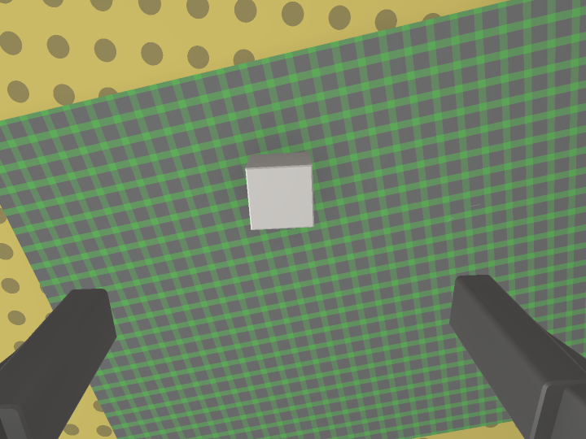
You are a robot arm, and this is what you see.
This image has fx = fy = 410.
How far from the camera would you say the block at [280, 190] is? 225 mm
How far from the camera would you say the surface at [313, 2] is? 227 mm
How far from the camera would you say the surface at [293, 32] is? 232 mm
